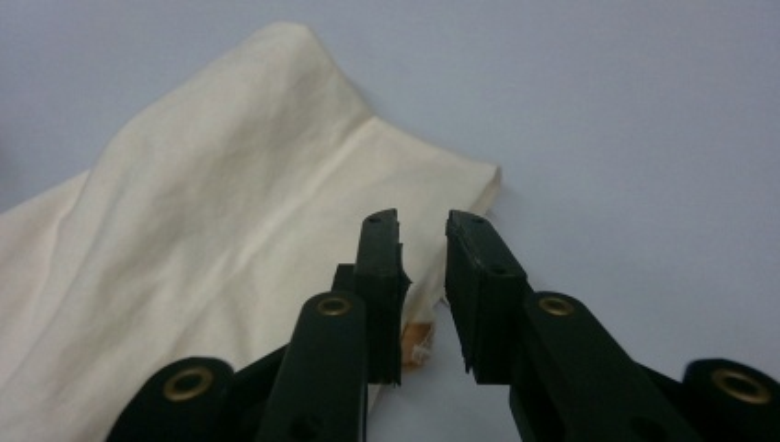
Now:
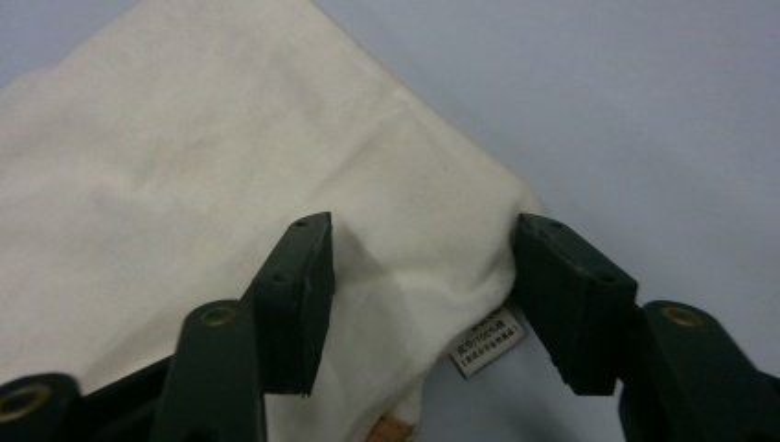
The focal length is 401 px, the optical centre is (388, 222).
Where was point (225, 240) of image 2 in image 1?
[278, 260]
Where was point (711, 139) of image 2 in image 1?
[630, 167]
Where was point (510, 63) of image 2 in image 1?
[485, 118]
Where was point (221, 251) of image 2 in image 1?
[276, 269]
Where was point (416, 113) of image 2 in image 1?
[420, 157]
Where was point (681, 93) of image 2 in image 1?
[607, 136]
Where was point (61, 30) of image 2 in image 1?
[123, 101]
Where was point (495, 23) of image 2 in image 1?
[471, 89]
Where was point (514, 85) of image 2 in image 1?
[489, 134]
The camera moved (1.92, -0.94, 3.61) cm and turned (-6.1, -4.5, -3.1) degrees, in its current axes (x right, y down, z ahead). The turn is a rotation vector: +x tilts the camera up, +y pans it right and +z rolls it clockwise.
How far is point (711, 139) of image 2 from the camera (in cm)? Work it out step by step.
Same point in image 1: (630, 167)
Lens distortion: small
With the camera's turn undone = (630, 167) rotated by (6.1, 4.5, 3.1) degrees = (685, 134)
Disparity in x = 685 - 711 = -26 px
Pixels from centre = 685 - 388 = 297 px
Depth = (focal length * move right - pixels from centre * move ahead) / disparity = (401 * 1.92 - 297 * 3.61) / (-26) = (769.92 - 1072.17) / (-26) = -302.25 / (-26) = 11.6 cm
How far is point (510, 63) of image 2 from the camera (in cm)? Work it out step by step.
Same point in image 1: (485, 118)
Lens distortion: small
With the camera's turn undone = (485, 118) rotated by (6.1, 4.5, 3.1) degrees = (530, 75)
Disparity in x = 530 - 510 = 20 px
Pixels from centre = 530 - 388 = 142 px
Depth = (focal length * move right - pixels from centre * move ahead) / disparity = (401 * 1.92 - 142 * 3.61) / 20 = (769.92 - 512.62) / 20 = 257.3 / 20 = 12.9 cm
